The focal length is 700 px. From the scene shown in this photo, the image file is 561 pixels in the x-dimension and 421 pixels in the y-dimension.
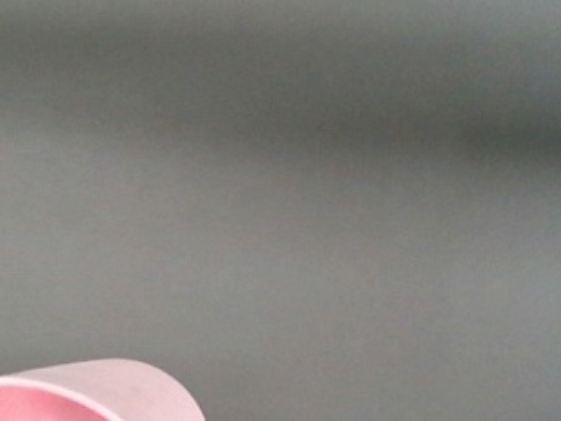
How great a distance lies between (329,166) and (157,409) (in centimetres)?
37.7

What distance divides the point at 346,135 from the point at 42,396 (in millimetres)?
365

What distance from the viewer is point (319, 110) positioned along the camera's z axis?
546mm

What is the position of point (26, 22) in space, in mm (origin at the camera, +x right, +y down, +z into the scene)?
(-211, -154, 577)

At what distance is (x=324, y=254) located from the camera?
540mm

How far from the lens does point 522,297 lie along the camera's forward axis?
523mm

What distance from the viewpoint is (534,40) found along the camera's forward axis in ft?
1.740

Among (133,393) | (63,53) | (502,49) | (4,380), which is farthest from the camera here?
(63,53)

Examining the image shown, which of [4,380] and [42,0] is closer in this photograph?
[4,380]

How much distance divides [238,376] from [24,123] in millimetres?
274

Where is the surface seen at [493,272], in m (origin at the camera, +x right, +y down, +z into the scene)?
(0.157, 0.047, 0.526)

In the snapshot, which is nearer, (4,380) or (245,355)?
(4,380)

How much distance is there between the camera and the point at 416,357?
0.529 metres

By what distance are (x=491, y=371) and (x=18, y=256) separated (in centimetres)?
39.0

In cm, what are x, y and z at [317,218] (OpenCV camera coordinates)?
(2.7, 0.7, 54.3)

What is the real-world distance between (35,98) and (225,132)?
16.4cm

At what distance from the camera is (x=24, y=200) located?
57.1 cm

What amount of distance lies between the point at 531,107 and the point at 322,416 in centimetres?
27.7

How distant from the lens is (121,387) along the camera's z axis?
0.184m

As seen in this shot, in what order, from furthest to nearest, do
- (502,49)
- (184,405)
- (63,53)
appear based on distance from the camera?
(63,53), (502,49), (184,405)

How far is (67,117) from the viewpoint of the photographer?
1.868 ft

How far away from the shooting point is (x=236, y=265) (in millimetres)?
548
